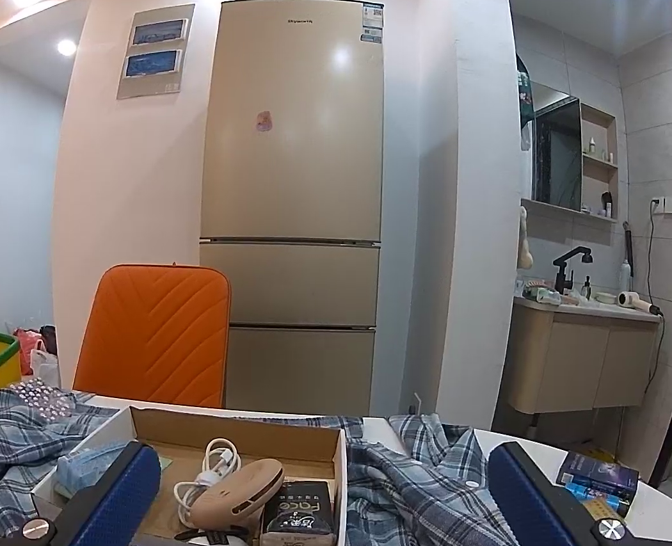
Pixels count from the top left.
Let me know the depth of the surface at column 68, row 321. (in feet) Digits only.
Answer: 5.2
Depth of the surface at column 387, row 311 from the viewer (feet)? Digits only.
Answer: 5.5
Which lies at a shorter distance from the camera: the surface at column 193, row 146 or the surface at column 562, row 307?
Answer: surface at column 562, row 307
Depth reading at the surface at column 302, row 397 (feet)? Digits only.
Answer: 3.7
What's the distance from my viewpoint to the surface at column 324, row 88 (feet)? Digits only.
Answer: 3.6
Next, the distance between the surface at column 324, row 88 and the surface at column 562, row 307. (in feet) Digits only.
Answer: 3.5
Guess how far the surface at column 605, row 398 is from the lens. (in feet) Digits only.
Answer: 4.3
